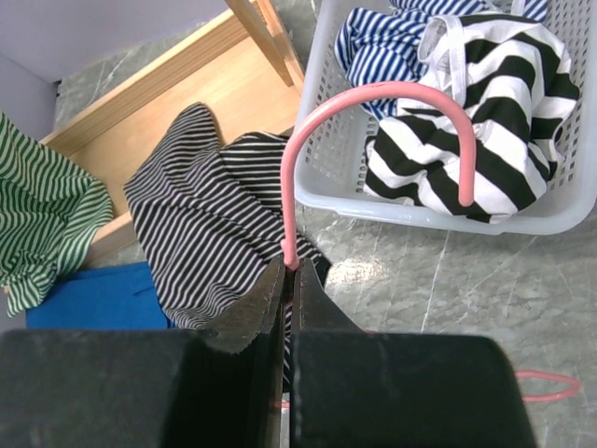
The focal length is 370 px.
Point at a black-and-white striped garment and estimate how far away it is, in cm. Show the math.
Pixel: (206, 205)
Edges: (155, 282), (267, 134)
Apparent size = sqrt((267 - 155)^2 + (282 - 134)^2) = 186 px
True size ≈ 24.2 cm
Depth = focal length * true size / apparent size = 370 * 24.2 / 186 = 48.1 cm
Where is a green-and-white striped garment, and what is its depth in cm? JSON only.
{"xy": [54, 207], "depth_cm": 59.8}
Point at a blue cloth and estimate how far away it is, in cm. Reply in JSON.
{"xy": [106, 298], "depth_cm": 52.6}
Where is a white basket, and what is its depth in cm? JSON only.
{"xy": [330, 170], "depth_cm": 42.3}
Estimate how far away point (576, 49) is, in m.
0.33
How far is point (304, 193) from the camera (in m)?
0.36
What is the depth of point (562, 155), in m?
0.31
